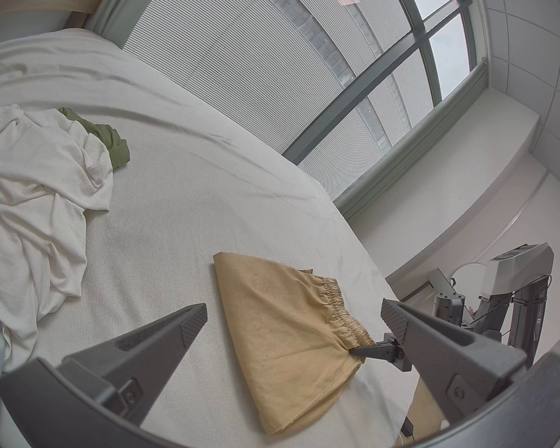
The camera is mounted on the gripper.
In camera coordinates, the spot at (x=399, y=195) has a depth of 5.8 feet.
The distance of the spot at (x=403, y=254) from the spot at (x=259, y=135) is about 5.8 feet.
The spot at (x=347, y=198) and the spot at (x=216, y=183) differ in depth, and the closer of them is the spot at (x=216, y=183).
